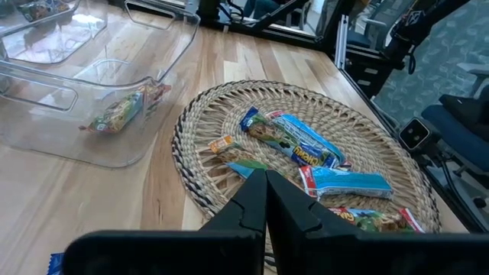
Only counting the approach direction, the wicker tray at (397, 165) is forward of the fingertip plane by 22.0cm.
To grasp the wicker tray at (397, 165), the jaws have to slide right.
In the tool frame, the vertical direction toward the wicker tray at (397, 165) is down.
